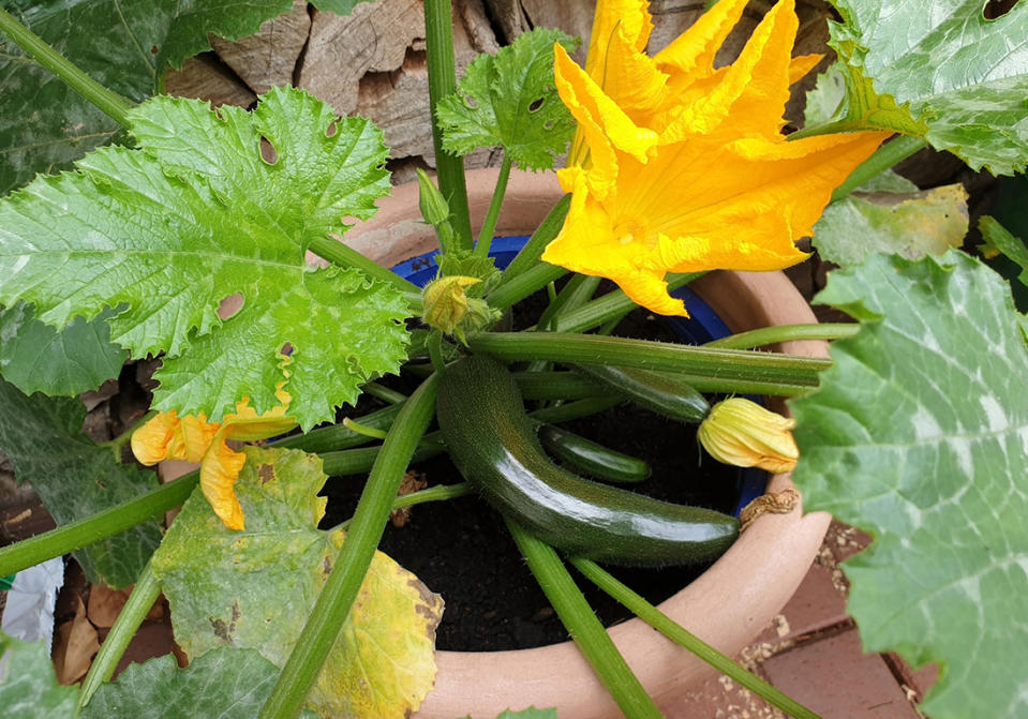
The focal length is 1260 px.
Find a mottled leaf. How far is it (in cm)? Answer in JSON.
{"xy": [892, 224], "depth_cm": 85.9}
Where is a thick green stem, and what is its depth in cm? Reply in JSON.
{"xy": [652, 355], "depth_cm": 64.7}
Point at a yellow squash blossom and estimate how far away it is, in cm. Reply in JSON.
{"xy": [211, 447], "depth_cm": 65.2}
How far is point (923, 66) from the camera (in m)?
0.652
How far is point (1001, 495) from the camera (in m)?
0.499
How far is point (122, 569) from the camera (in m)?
0.786
